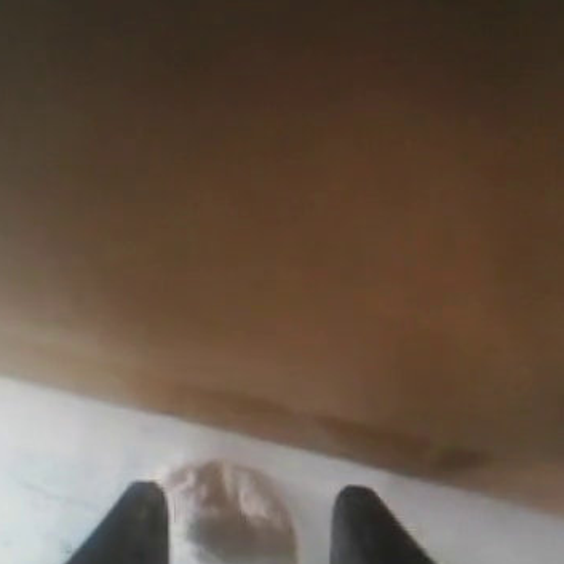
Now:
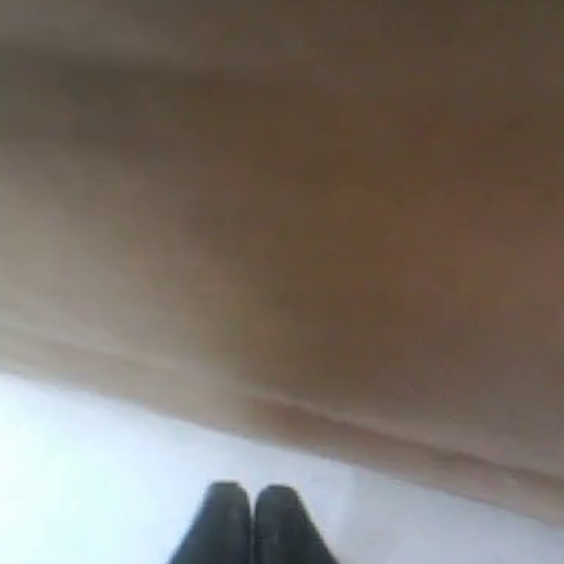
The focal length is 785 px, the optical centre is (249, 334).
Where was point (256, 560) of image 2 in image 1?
on the gripper
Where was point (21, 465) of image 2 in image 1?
out of view
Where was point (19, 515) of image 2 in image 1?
out of view
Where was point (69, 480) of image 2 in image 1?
out of view
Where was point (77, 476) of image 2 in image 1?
out of view
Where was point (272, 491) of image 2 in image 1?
on the gripper
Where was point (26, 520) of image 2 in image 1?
out of view
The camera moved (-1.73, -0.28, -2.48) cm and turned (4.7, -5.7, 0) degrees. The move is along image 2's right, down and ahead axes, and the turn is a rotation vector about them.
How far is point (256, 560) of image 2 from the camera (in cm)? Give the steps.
In image 1: it moves with the camera, so can't triangulate
Estimated depth ≈ 9.4 cm
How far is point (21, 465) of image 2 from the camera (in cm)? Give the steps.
In image 1: out of view, so can't triangulate
Estimated depth ≈ 17.0 cm
